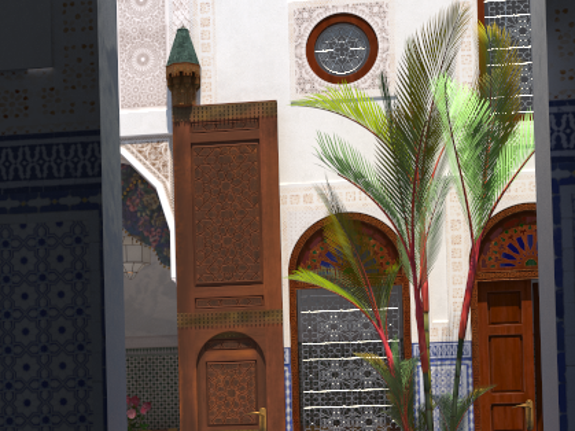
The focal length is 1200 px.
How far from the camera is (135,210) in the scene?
22.9 ft

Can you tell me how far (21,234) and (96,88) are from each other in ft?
0.87

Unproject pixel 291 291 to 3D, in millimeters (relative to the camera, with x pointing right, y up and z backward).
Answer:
(22, -412, -6569)

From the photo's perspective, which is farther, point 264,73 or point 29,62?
point 264,73

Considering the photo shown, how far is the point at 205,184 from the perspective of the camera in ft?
21.8

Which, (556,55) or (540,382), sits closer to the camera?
(556,55)

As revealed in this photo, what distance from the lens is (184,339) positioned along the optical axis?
6.49 meters

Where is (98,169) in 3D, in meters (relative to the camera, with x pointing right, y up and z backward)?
(-0.31, 0.07, -1.96)

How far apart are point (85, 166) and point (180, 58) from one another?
4.82 metres

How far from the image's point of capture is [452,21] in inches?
231

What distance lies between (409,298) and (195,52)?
5.85 feet

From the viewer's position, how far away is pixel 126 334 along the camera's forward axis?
891cm

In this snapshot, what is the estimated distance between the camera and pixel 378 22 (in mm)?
6803

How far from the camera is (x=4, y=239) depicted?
1954mm

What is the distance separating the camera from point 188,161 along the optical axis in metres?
6.67

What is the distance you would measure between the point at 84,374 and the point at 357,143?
488cm

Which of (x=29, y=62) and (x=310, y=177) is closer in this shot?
(x=29, y=62)

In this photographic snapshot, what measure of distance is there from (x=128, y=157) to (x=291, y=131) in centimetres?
91

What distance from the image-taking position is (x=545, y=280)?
1821mm

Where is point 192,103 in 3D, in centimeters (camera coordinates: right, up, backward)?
(-52, 60, -672)

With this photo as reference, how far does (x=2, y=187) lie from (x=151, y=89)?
490cm
